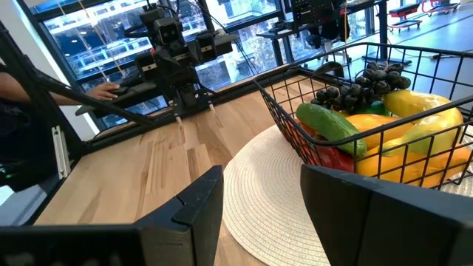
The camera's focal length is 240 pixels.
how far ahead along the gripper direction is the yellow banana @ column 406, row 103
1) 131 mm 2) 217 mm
2
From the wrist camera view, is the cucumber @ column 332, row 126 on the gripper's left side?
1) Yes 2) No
2
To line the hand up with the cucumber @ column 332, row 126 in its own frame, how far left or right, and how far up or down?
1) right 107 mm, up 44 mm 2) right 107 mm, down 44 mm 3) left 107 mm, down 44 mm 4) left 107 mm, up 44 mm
2
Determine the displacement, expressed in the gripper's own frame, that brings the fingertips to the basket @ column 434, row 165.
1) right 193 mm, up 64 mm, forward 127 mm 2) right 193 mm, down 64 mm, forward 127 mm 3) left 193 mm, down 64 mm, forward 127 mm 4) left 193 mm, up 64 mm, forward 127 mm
2
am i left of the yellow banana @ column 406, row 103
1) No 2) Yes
2
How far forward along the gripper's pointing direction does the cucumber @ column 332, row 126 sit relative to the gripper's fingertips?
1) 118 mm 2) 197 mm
2
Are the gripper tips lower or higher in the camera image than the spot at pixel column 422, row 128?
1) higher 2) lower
2
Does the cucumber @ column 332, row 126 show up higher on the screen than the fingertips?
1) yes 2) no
1
